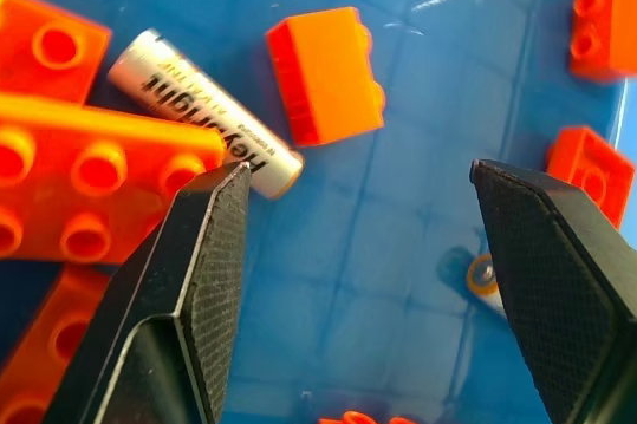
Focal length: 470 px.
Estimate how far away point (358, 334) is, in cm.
13.0
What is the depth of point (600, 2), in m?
0.161
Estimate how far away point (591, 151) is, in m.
0.152
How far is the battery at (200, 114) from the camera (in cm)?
10.2
